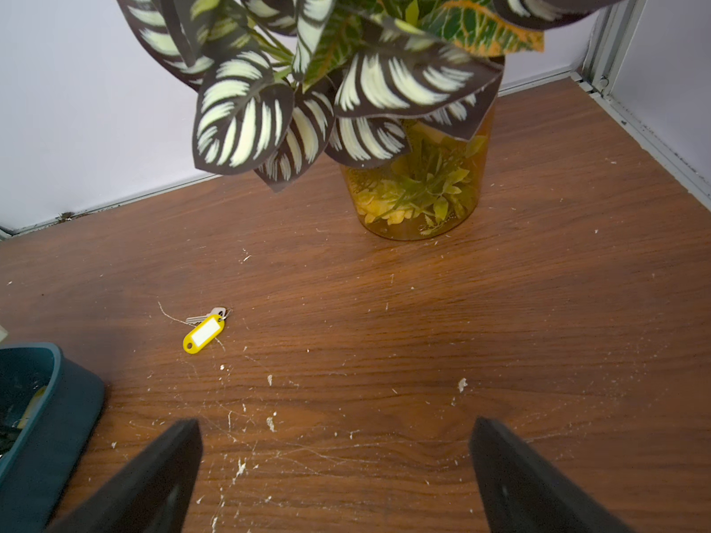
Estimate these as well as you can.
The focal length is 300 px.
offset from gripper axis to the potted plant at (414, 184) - Right by 2.9 inches / up by 1.2 inches
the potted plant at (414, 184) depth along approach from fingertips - 8.3 inches
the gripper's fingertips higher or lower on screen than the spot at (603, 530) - Higher
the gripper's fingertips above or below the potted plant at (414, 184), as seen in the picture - Below
